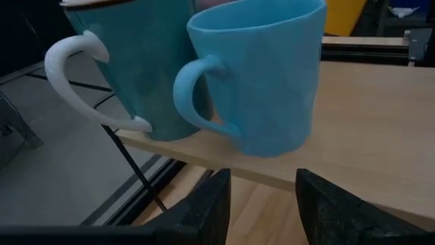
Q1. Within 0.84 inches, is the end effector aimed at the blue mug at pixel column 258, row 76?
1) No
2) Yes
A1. 1

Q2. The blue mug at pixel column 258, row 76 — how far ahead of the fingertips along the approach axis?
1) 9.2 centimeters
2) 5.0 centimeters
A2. 2

